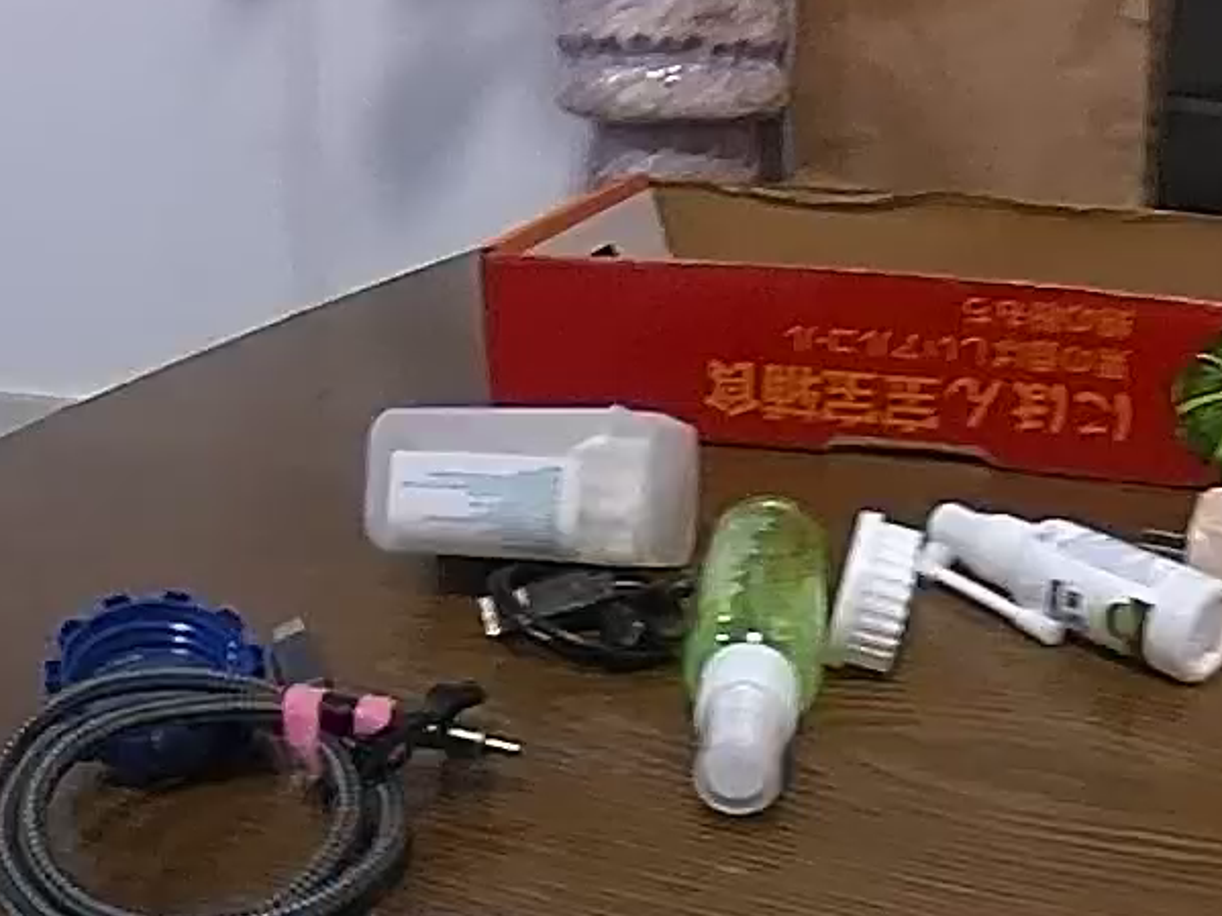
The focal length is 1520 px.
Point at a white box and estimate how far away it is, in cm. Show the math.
Pixel: (531, 484)
Opposite edges: (364, 484), (696, 491)
Size in the image = sqrt((696 - 364)^2 + (491 - 484)^2) = 332 px
Actual size: about 9.3 cm
Distance = focal length * actual size / size in the image = 1520 * 9.3 / 332 = 42.6 cm
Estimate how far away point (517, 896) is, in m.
0.305
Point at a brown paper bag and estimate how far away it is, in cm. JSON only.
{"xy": [976, 11], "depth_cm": 76.4}
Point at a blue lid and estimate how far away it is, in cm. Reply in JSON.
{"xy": [156, 635], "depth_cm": 35.9}
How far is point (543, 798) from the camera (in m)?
0.339
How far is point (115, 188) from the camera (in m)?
1.108
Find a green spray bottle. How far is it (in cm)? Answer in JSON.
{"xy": [755, 647], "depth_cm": 34.7}
